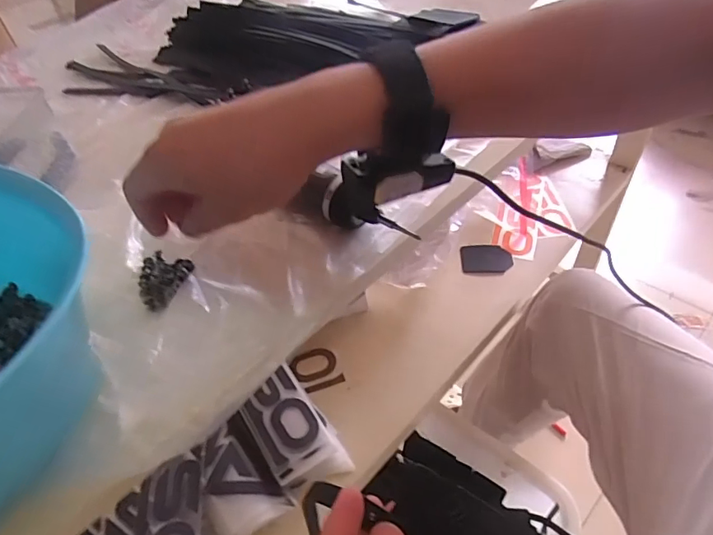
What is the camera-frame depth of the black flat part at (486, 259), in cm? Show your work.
Opposite edges: (460, 259), (513, 259)
Real size across the line of sight ≈ 9.1 cm
Apparent size = 513 - 460 = 53 px
Focal length ≈ 490 px
Depth = focal length · real size / apparent size = 490 · 9.1 / 53 = 84.1 cm
